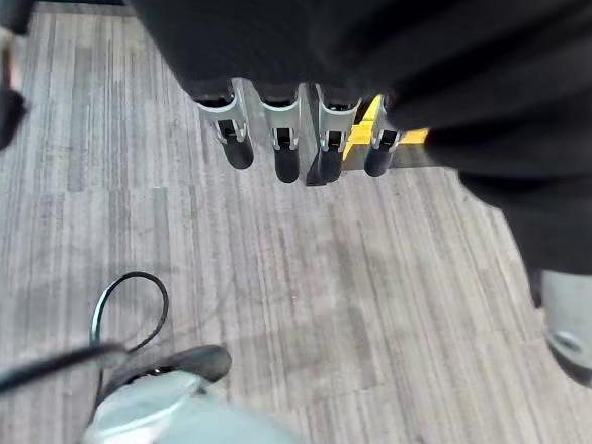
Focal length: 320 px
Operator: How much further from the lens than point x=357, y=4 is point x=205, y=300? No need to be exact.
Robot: 544 mm
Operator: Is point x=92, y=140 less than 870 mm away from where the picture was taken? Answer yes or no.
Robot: yes
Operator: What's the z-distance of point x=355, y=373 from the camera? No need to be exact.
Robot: 596 mm
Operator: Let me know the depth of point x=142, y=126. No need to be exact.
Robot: 706 mm
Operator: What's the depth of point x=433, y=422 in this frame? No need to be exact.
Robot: 587 mm
